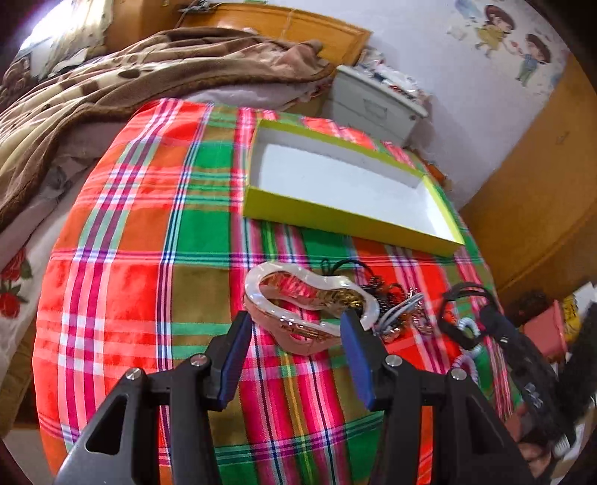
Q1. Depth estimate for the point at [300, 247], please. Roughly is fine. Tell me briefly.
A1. The point at [300, 247] sits 0.20 m from the camera.

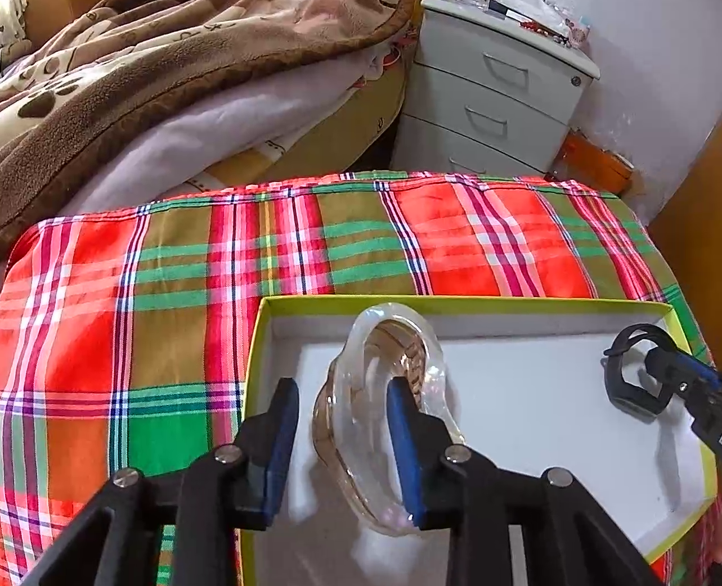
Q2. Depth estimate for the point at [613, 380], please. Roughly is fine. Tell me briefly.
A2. The point at [613, 380] sits 0.16 m from the camera.

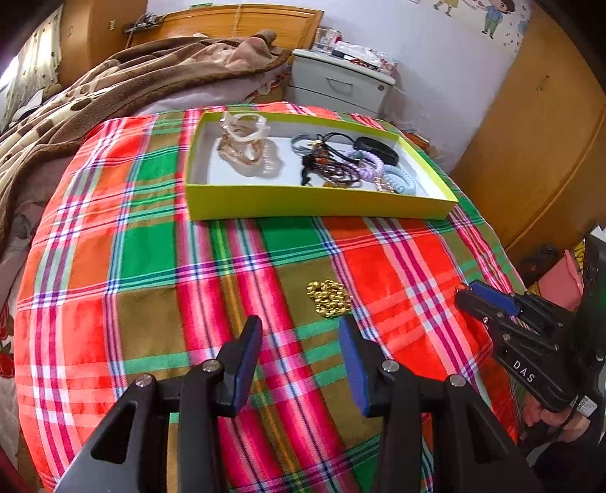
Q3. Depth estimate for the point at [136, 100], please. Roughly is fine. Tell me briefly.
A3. The point at [136, 100] sits 0.31 m from the camera.

